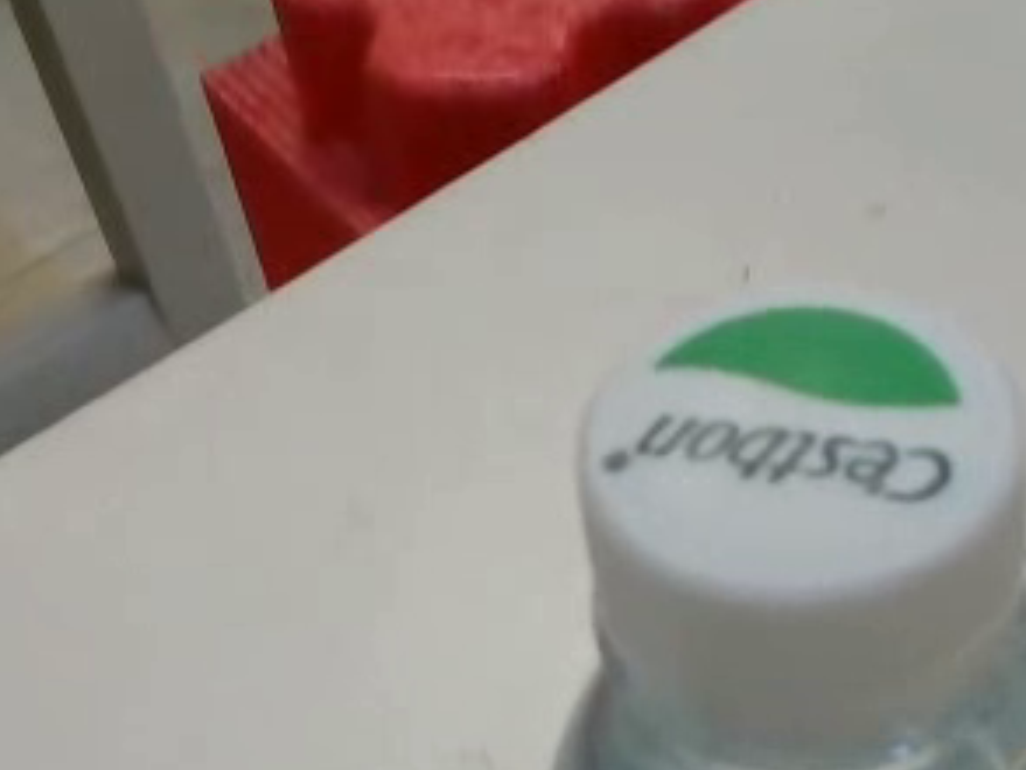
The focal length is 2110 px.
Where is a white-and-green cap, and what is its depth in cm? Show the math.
Location: (803, 481)
Edge pixels: (803, 302), (803, 743)
Apparent size = 743 - 302 = 441 px
Actual size ≈ 3.3 cm
Depth = focal length · actual size / apparent size = 2110 · 3.3 / 441 = 15.8 cm
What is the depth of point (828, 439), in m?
0.150
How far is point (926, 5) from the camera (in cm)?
49.1
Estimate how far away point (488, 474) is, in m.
0.419
